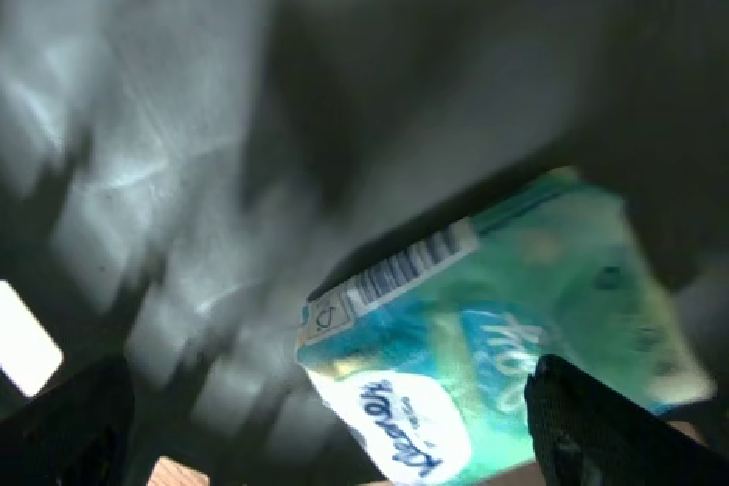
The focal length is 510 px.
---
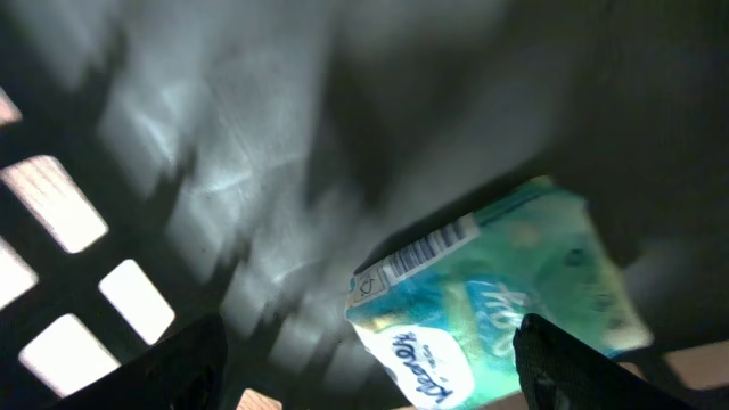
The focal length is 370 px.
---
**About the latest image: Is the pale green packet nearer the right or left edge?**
right

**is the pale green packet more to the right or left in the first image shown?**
right

